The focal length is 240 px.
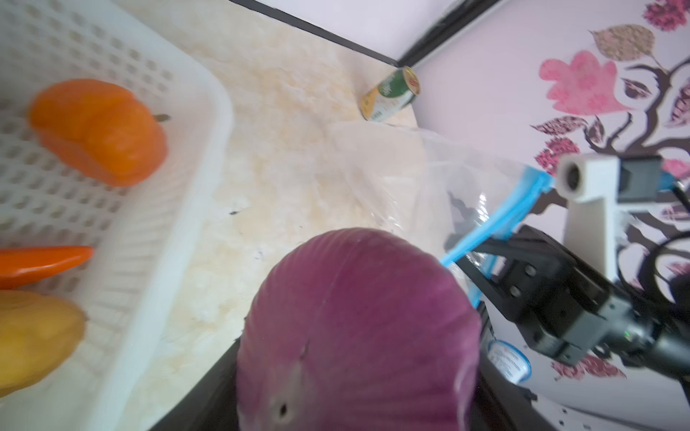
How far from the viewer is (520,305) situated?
0.657ft

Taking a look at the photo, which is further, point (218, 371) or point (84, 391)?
point (84, 391)

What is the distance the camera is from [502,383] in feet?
0.215

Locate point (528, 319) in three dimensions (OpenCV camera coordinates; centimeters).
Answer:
(14.6, 8.8, 19.5)

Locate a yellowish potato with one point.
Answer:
[33, 335]

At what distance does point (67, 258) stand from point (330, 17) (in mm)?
559

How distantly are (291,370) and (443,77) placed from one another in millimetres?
807

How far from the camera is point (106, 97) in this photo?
17.1cm

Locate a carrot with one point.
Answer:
(41, 261)

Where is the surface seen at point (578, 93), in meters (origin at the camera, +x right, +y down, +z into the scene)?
(0.502, -0.228, 0.525)

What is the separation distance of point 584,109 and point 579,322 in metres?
0.568

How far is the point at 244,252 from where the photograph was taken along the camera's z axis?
0.290 meters

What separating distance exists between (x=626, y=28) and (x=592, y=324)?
2.043ft

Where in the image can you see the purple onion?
(358, 329)

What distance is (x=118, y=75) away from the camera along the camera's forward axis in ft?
0.645

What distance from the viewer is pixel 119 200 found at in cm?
22.4

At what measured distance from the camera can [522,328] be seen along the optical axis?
0.649 ft

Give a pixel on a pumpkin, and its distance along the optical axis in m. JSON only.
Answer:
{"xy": [101, 130], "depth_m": 0.167}

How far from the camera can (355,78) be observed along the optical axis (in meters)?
0.539

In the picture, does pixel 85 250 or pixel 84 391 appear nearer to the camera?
pixel 84 391

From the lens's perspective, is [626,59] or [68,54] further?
[626,59]
